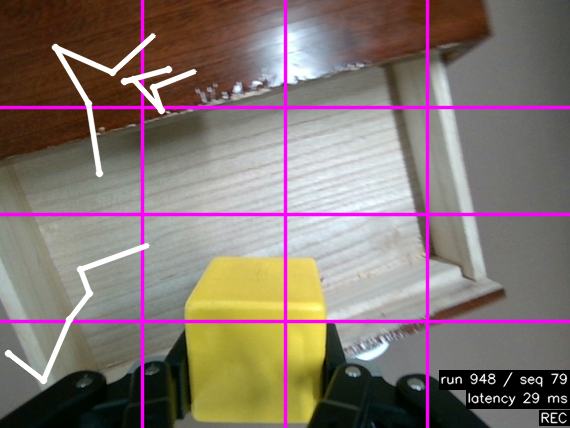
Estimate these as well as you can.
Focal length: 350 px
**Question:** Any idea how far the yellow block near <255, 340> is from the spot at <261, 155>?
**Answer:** About 17.9 cm

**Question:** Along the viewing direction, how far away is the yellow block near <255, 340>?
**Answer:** About 11.7 cm

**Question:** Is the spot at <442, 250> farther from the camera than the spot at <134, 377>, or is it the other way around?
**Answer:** The spot at <442, 250>

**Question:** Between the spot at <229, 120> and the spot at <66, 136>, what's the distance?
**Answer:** About 11.7 cm

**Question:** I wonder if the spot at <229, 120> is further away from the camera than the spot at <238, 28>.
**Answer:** Yes

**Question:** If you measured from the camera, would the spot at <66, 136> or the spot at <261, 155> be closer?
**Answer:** The spot at <66, 136>

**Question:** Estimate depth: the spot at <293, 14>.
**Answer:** About 18.7 cm

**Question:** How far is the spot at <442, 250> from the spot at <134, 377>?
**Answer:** About 25.7 cm

